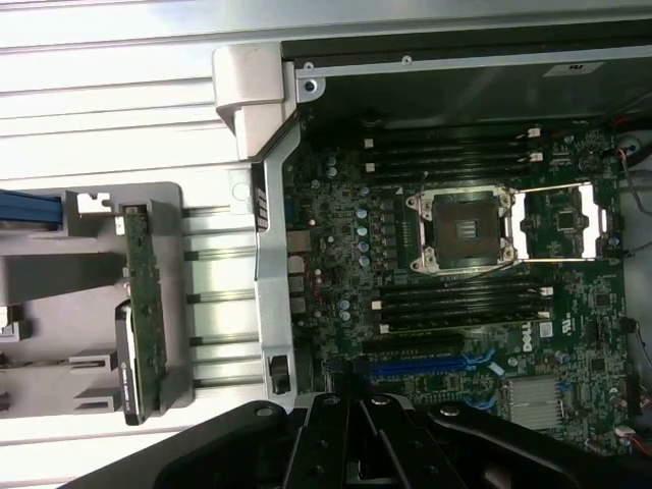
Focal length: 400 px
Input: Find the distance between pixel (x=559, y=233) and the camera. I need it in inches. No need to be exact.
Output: Roughly 14 in from the viewpoint.
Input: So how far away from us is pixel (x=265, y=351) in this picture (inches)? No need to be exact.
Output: Estimated at 8 in.
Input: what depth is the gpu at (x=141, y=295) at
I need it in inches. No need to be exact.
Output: About 12 in.
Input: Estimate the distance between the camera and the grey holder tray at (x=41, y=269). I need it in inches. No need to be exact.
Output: Around 10 in.
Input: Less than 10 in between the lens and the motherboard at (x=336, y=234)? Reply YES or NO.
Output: NO.
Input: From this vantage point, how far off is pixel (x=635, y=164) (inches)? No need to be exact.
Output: Looks like 15 in.
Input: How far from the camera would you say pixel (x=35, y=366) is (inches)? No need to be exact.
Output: Its depth is about 14 in.
